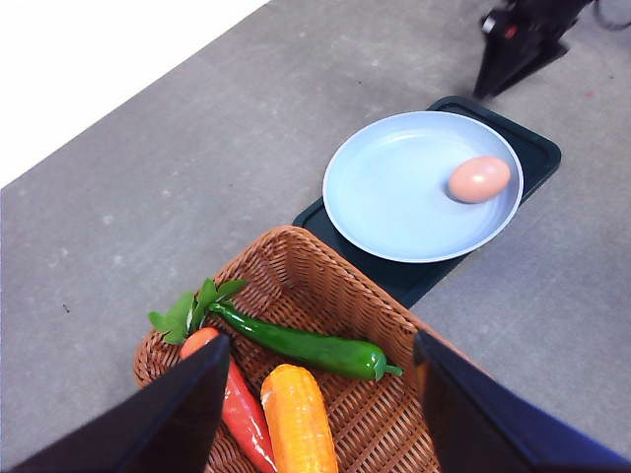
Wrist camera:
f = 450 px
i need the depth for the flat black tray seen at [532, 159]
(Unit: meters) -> 0.489 m
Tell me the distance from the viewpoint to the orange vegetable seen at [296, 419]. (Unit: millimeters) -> 339 mm
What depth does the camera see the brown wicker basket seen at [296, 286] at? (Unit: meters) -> 0.456 m
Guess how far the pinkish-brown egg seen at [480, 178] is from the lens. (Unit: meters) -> 0.456 m
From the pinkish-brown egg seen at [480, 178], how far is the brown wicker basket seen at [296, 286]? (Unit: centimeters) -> 21.7 cm
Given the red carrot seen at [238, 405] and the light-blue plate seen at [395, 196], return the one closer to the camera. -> the red carrot
